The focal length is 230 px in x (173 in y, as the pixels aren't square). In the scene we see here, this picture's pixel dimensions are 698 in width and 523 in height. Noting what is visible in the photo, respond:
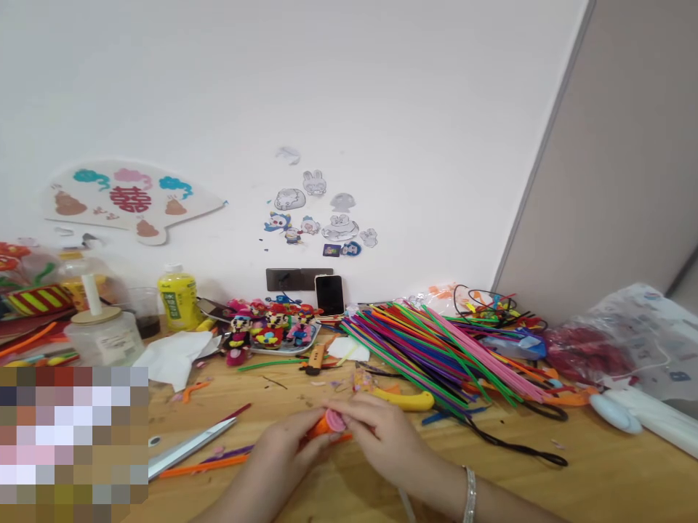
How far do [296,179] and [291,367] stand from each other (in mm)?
517

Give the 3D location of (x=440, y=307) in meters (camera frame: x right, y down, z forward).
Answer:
(0.256, 0.170, 0.632)

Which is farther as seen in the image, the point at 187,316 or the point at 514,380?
the point at 187,316

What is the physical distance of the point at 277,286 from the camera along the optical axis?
2.087 ft

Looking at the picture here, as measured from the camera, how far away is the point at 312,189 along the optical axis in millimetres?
546

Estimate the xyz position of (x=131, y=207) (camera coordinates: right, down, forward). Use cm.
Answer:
(-45.1, -15.0, 51.8)

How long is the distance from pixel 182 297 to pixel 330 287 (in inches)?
12.91

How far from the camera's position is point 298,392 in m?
0.383

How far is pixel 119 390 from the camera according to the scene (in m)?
0.398

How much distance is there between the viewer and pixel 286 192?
1.776 ft

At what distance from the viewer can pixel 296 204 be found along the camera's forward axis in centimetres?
55.4

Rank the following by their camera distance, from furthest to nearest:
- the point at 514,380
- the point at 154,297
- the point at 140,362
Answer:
the point at 154,297 > the point at 140,362 > the point at 514,380

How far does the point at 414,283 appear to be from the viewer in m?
1.476

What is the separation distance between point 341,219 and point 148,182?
40.5 centimetres

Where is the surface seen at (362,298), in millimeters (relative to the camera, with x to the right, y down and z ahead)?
(85, 287, 1354)

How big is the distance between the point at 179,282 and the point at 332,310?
1.272 feet

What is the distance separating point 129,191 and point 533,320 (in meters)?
0.972

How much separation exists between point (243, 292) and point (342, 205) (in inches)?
15.72

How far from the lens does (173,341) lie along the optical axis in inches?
19.17

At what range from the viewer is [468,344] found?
448 mm

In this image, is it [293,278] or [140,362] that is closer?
[140,362]

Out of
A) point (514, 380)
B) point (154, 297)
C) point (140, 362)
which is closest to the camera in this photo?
point (514, 380)

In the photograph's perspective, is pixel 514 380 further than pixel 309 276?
No
